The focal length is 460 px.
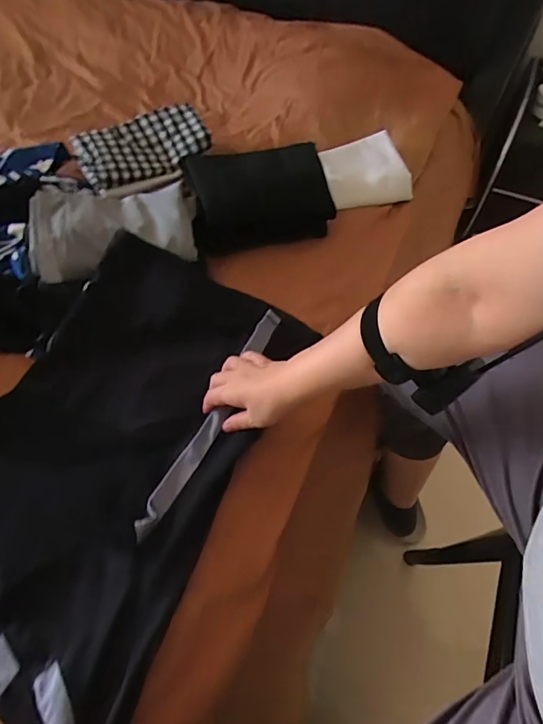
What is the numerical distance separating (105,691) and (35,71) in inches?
54.89

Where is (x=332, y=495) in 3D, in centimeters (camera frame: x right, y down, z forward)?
(10.2, 22.2, 75.9)

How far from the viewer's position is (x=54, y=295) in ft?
2.240

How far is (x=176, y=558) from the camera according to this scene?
514mm

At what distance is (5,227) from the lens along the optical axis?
2.591ft

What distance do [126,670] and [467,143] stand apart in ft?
4.729

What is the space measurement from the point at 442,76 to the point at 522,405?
107.9cm

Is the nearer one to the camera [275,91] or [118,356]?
[118,356]

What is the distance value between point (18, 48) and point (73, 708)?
1.482 metres

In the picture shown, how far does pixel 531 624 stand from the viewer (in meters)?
0.327

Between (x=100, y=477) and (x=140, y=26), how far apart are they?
1.202m

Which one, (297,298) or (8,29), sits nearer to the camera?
(297,298)

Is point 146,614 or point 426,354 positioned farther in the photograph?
point 146,614

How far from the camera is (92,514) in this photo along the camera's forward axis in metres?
0.513

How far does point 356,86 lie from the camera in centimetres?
104.9

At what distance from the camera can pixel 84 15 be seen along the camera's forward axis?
48.93 inches

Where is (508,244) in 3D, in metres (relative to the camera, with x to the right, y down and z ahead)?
(0.163, -0.081, 0.313)

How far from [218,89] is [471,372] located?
3.521 ft

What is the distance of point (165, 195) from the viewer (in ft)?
2.490

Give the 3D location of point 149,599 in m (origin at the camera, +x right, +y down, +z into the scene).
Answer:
(-0.129, 0.251, 0.482)

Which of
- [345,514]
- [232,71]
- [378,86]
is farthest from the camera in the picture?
[232,71]

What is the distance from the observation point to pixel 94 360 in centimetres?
65.0

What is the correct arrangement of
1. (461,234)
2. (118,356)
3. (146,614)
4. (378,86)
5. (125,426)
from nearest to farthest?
(146,614)
(125,426)
(118,356)
(378,86)
(461,234)
